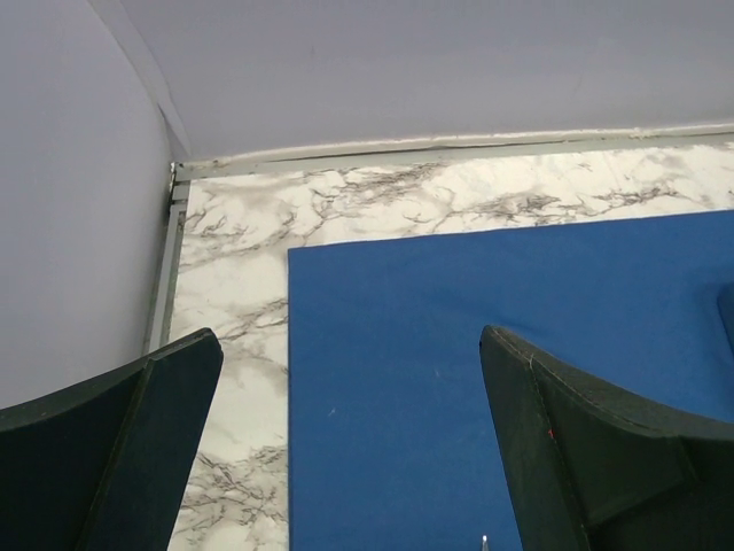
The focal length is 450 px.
(1) What's the camera depth reading for the spot at (373, 445), in cm? Answer in JSON.
Solution: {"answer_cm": 38.7}
(2) Estimate the distance between the camera and the spot at (178, 408). Use cm. Answer in JSON.
Solution: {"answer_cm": 11.6}
(3) I want to know how far the spot at (224, 372) is from the spot at (47, 149). Use cm. Answer in JSON.
Solution: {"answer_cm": 23.1}
(4) I'd like to know how much farther the spot at (662, 53) is than the spot at (224, 372) from where the camera is. Use cm. Answer in JSON.
Solution: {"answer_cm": 7.4}
(5) Any idea how far the spot at (373, 445) is from the spot at (660, 196), in cm? Answer in JSON.
Solution: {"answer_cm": 43.6}
(6) From this vantage point, how far off is the spot at (47, 149), in cm? Answer in JSON.
Solution: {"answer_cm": 33.9}
(7) Need depth of the spot at (468, 70) from the camera. Use cm. Answer in JSON.
Solution: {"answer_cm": 49.8}
